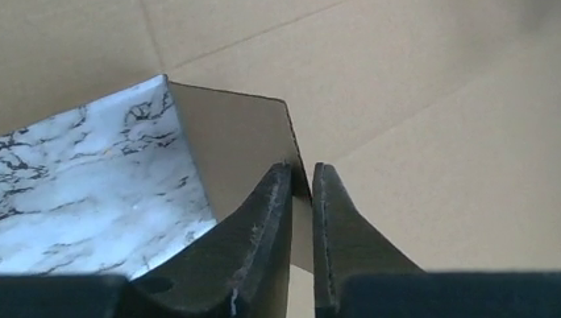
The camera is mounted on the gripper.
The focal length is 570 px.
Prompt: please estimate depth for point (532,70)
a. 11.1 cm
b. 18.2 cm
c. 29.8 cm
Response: c

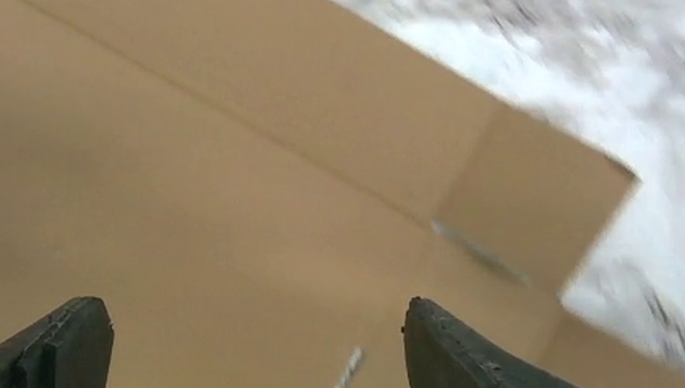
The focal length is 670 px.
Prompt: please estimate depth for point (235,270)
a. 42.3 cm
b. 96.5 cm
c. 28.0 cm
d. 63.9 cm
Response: c

